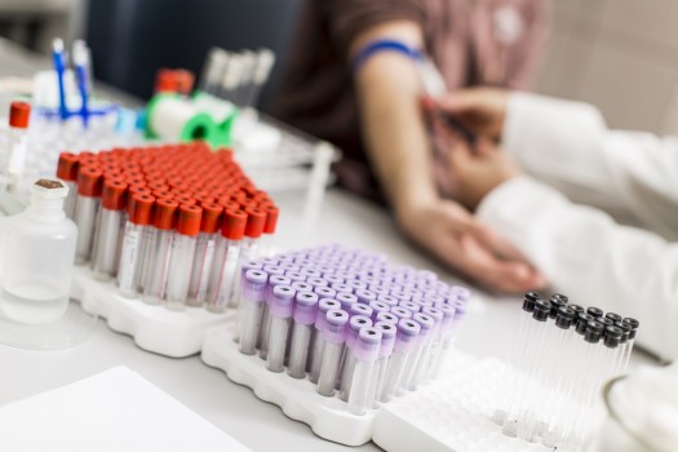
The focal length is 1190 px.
what is distance of the purple-capped blood tube at x=332, y=350 to the camera
Reply in plain English.
=> 98.9 cm from the camera.
So how far away from us is the rack of purple-capped tubes at x=349, y=323 in this picture? Reply in plain English.
=> About 98.4 cm from the camera.
How far from the camera would you say the test tube at x=160, y=251 is? Reply in plain English.
=> 105.5 cm.
Which one is closer up, the spot at x=629, y=186 or the spot at x=177, y=314? Reply in plain English.
=> The spot at x=177, y=314.
What's the distance to the rack of red-capped tubes at x=168, y=221 from the camera position? Reply in plain English.
=> That's 104.2 cm.
Which is farther out, the spot at x=171, y=82 or the spot at x=96, y=238? Reply in plain English.
=> The spot at x=171, y=82, it's more distant.
distance the test tube at x=160, y=251 and the spot at x=96, y=238
Reply in plain English.
=> They're about 7.2 cm apart.
